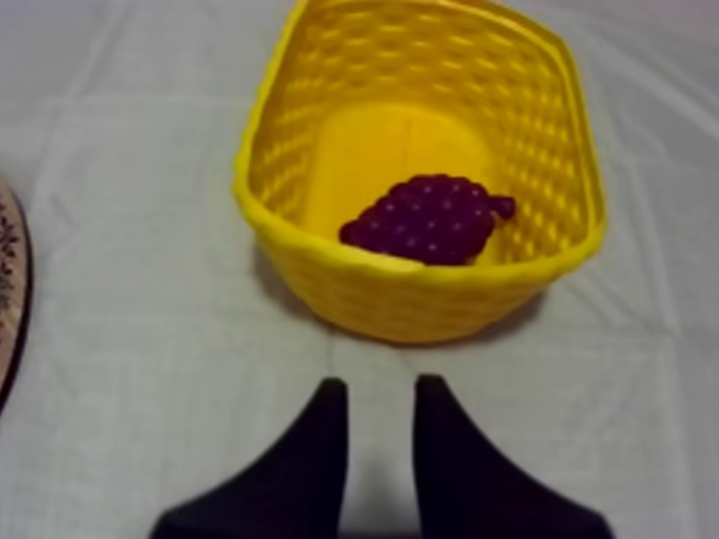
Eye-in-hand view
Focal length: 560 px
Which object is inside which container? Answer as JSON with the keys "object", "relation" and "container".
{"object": "purple toy grapes", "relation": "in", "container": "yellow basket"}
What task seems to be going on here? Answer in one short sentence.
The gripper seems to be doing a pick-and-place task, moving toy fruit into or out of a container.
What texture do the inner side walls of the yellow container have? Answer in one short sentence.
They have a woven, wicker-like texture.
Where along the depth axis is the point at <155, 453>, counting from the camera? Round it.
0.28 metres
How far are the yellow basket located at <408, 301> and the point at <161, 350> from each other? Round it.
0.15 metres
